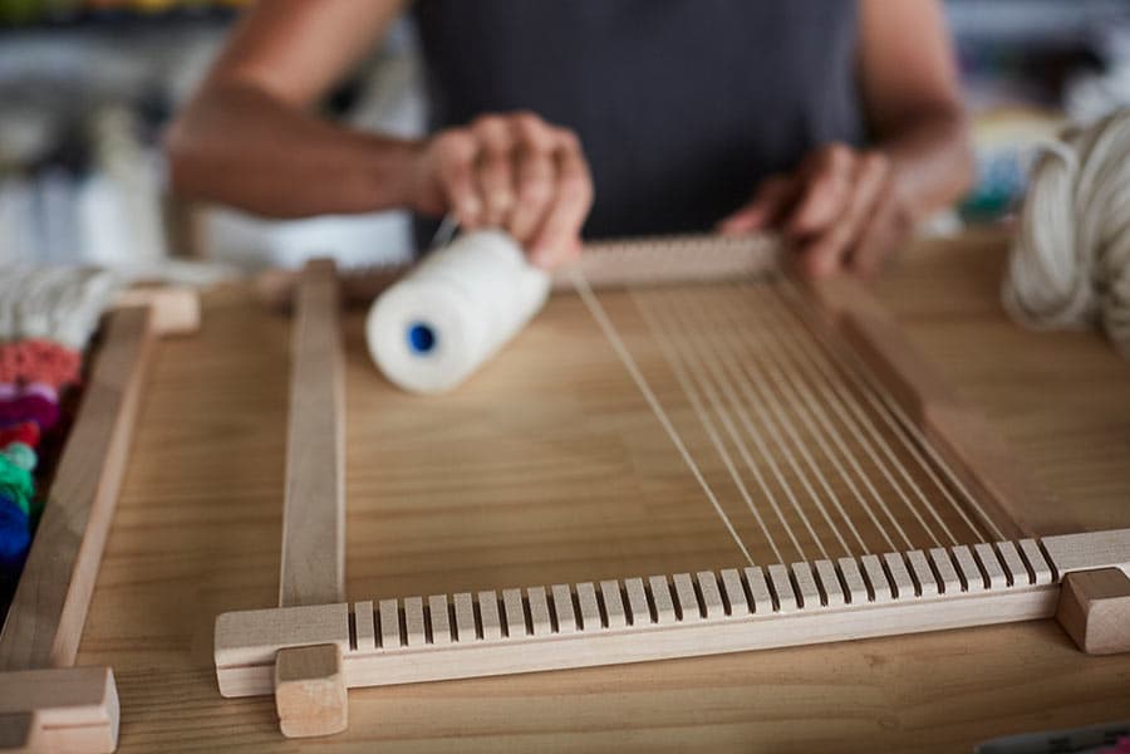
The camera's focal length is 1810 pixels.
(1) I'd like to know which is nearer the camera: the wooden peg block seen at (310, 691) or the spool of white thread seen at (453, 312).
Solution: The wooden peg block is closest.
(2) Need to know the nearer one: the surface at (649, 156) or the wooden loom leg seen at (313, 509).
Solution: It looks like the wooden loom leg seen at (313, 509) is nearer.
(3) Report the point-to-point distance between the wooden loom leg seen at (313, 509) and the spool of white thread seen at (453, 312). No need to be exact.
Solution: Approximately 15 centimeters.
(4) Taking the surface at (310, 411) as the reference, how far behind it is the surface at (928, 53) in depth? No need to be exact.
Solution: Close to 44 centimeters.
